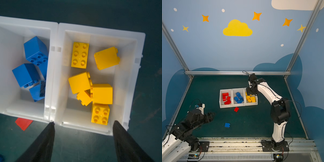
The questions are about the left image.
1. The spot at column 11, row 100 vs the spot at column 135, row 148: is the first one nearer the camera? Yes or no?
no
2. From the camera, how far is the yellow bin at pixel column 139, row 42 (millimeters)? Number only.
120
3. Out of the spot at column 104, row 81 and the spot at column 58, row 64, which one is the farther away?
spot at column 104, row 81
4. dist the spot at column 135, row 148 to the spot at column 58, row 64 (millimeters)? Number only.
119
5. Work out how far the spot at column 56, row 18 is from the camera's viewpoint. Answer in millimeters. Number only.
198
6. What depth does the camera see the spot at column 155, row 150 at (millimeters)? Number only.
224
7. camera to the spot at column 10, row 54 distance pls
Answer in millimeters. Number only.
182
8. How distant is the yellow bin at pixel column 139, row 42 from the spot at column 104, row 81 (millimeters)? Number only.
104
